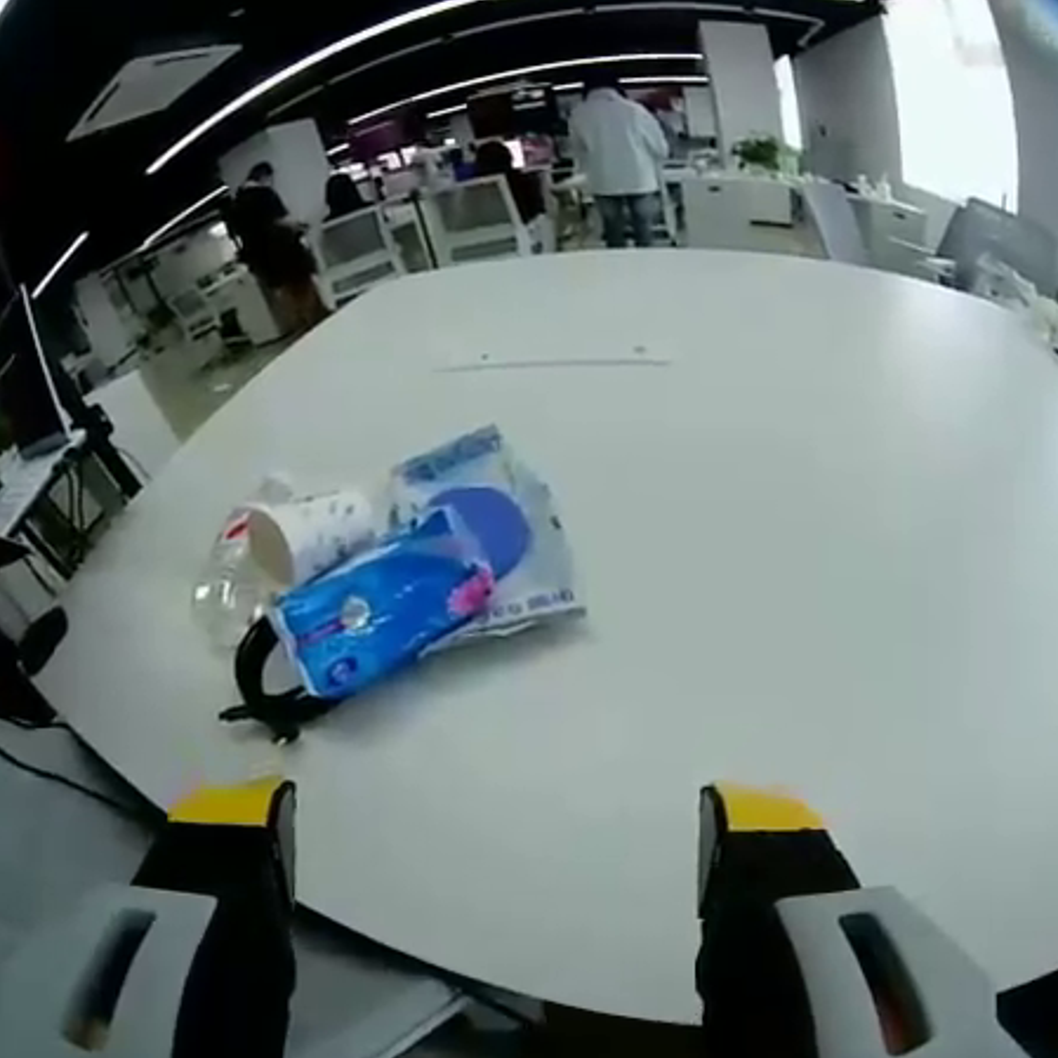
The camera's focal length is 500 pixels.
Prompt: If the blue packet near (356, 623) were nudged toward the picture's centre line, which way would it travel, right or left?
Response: right

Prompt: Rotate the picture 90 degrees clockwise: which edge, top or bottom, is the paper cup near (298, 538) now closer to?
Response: top

